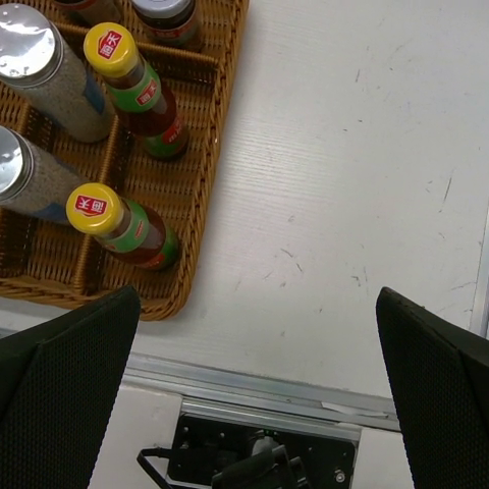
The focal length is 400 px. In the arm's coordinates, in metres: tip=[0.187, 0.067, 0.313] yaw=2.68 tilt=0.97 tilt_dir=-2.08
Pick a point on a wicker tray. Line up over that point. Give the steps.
Wicker tray: pixel (4, 254)
Spot straight below the gripper: (249, 286)
Gap right in the picture ≈ -0.246 m
Gap up in the picture ≈ 0.030 m
Picture right, in the arm's axes = (cos(yaw), sin(yaw)) = (cos(2.68), sin(2.68)) = (-0.895, 0.445)
Picture up, in the arm's axes = (-sin(yaw), cos(yaw)) = (-0.445, -0.895)
Move = gap right * picture right + gap up * picture up = -0.246 * (-0.895, 0.445) + 0.030 * (-0.445, -0.895) = (0.207, -0.136) m
Goal = tip + move = (0.187, 0.067) + (0.207, -0.136) = (0.394, -0.069) m
Length of the move = sqrt(0.207^2 + (-0.136)^2) = 0.248 m
Already lined up (within 0.02 m)? 0.248 >= 0.02, so no
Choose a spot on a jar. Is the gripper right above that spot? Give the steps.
Jar: pixel (22, 48)
Spot straight below the gripper: (249, 286)
Gap right in the picture ≈ -0.173 m
Gap up in the picture ≈ 0.177 m
Picture right, in the arm's axes = (cos(yaw), sin(yaw)) = (cos(2.68), sin(2.68)) = (-0.895, 0.445)
Picture up, in the arm's axes = (-sin(yaw), cos(yaw)) = (-0.445, -0.895)
Move = gap right * picture right + gap up * picture up = -0.173 * (-0.895, 0.445) + 0.177 * (-0.445, -0.895) = (0.076, -0.235) m
Goal = tip + move = (0.187, 0.067) + (0.076, -0.235) = (0.263, -0.168) m
Length of the move = sqrt(0.076^2 + (-0.235)^2) = 0.247 m
Lined up (within 0.02 m)? 0.247 >= 0.02, so no
